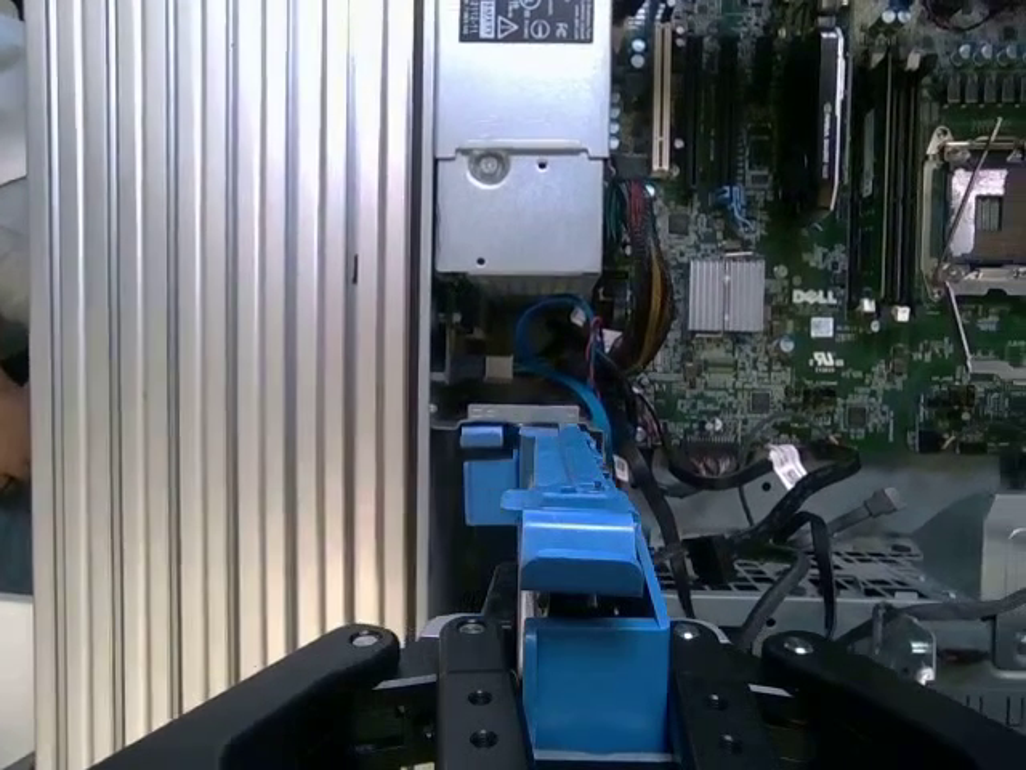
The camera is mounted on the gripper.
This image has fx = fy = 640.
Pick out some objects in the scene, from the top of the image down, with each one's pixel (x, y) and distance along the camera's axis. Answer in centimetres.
blue cable: [733, 199], 36.2 cm
black cable: [667, 308], 30.6 cm
green computer motherboard: [860, 342], 37.6 cm
blue cable: [526, 360], 31.6 cm
black cable: [609, 372], 30.8 cm
black cable: [746, 446], 38.0 cm
black cable: [845, 462], 24.5 cm
black cable: [755, 470], 37.2 cm
black cable: [852, 518], 37.6 cm
black cable: [821, 534], 31.7 cm
black cable: [773, 597], 20.5 cm
black cable: [967, 610], 26.9 cm

